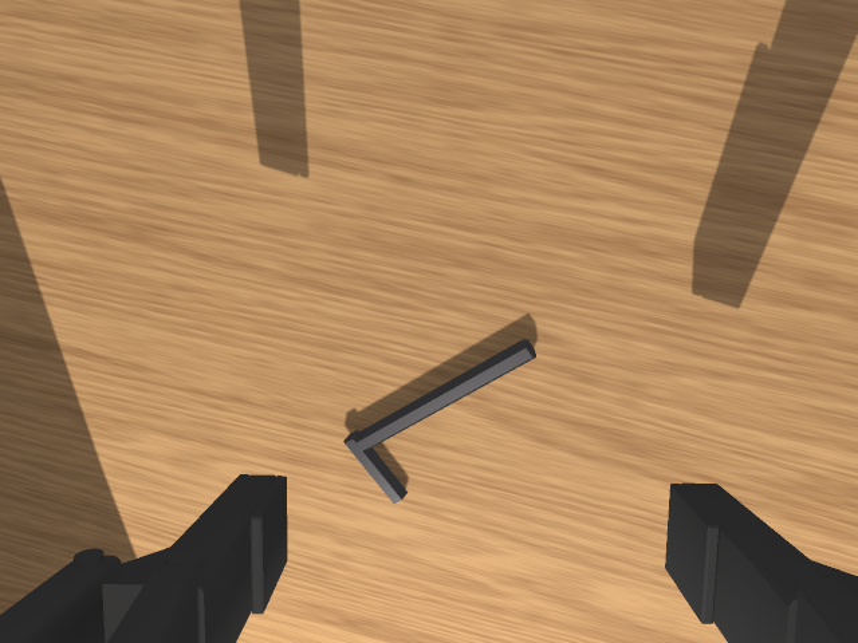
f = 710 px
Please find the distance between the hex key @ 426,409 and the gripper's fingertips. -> 43 millimetres.
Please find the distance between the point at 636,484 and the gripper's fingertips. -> 61 millimetres.
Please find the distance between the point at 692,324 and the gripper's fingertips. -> 75 millimetres.
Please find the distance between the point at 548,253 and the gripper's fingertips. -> 70 millimetres.
